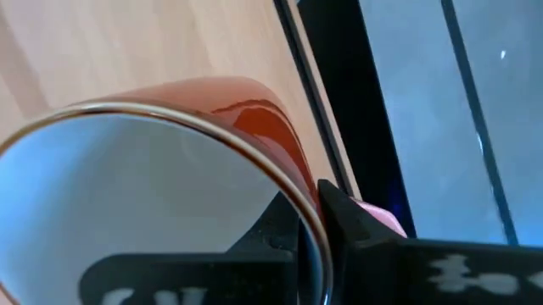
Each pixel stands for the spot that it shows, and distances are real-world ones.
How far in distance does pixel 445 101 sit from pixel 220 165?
1.485m

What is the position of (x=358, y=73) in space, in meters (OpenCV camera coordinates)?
(0.151, -0.139, 0.472)

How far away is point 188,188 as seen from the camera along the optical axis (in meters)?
0.140

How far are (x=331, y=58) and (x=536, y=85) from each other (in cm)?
170.1

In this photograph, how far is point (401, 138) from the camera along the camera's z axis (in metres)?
1.265

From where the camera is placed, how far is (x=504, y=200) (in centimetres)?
147.1

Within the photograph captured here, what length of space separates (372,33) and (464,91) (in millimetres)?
585

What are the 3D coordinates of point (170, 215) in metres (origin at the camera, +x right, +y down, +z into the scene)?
(-0.049, 0.030, 0.133)

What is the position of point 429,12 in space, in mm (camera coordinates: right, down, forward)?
(737, -657, 1262)

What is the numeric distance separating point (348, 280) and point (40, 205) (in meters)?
0.108

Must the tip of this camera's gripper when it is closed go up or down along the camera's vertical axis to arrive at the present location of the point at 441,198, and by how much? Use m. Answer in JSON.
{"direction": "down", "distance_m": 0.206}

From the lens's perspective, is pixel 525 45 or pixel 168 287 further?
pixel 525 45

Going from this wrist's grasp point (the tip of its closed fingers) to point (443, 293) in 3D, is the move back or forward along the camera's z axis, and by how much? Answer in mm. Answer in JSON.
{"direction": "back", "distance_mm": 74}

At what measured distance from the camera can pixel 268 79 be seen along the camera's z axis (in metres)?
0.243

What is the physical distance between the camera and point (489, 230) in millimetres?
1459

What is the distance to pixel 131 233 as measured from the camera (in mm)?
121

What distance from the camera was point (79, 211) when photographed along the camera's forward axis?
110mm

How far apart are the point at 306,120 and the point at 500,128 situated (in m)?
1.666

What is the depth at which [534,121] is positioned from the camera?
4.900 ft

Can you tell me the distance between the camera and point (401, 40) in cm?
123.0

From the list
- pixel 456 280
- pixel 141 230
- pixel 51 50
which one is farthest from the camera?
pixel 51 50

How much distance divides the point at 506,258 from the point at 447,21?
1634mm

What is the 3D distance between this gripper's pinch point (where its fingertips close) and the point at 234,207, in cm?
4.3

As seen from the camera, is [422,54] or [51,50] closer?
[51,50]

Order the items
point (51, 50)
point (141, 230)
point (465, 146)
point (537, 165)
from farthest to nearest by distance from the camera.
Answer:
point (537, 165) → point (465, 146) → point (51, 50) → point (141, 230)

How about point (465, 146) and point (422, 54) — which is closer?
point (422, 54)

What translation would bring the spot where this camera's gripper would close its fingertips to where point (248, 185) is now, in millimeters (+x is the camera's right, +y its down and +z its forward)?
(-22, -2, 31)
